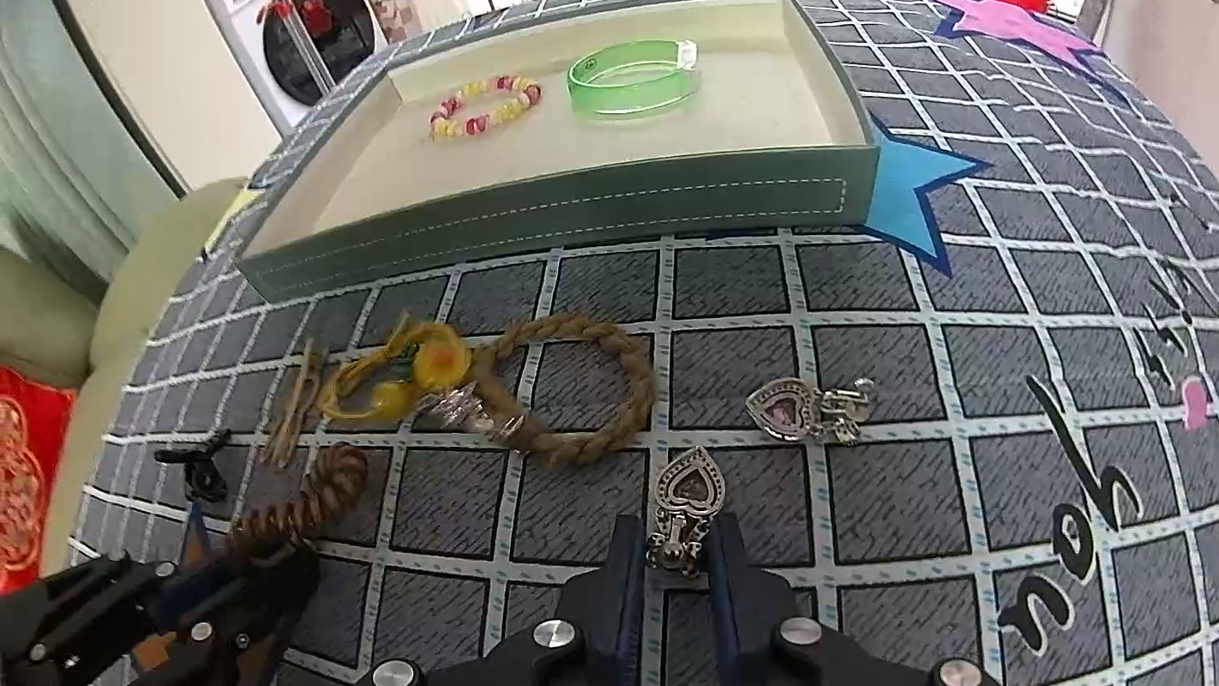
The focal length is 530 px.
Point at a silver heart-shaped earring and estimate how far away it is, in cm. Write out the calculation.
Location: (784, 409)
Edge pixels: (746, 409), (868, 411)
Apparent size = √((868 - 746)² + (411 - 409)²) = 122 px
Real size ≈ 3.5 cm
Depth = focal length · real size / apparent size = 530 · 3.5 / 122 = 15.2 cm
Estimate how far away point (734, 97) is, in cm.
23.4
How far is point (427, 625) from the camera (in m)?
0.127
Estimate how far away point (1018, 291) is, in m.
0.155
